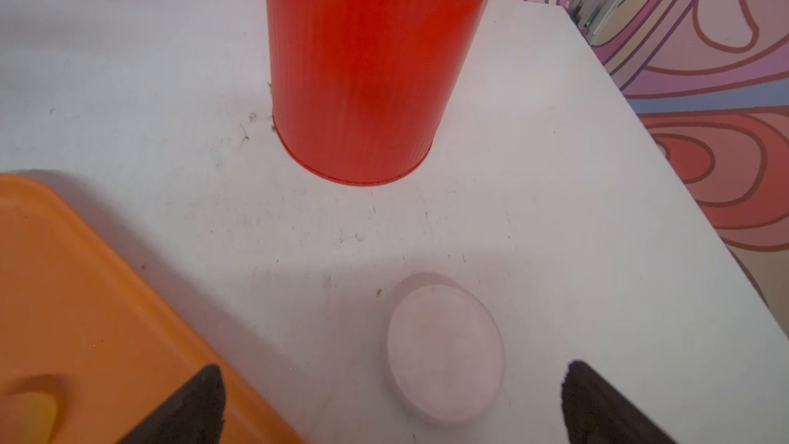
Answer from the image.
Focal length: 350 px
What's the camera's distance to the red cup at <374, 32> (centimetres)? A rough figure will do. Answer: Close to 13 centimetres.
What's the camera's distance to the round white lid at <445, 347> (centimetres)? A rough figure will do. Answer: Close to 16 centimetres.
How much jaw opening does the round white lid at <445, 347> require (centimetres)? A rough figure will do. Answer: My estimate is 6 centimetres.
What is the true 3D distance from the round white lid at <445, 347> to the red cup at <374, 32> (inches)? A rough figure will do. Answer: Approximately 5 inches.
